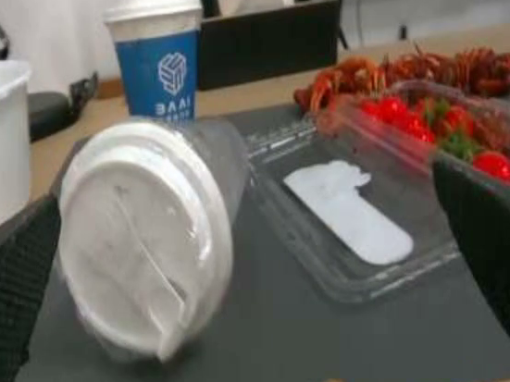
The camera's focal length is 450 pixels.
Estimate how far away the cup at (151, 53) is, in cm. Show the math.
Physical span ≈ 7.0 cm
Edge pixels: (117, 53), (195, 53)
Span in the image = 195 − 117 = 78 px
Distance from the camera = focal length × physical span ÷ span in the image = 450 × 7.0 ÷ 78 = 40.4 cm
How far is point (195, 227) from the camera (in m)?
0.199
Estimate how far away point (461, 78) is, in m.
0.482
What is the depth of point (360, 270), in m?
0.263
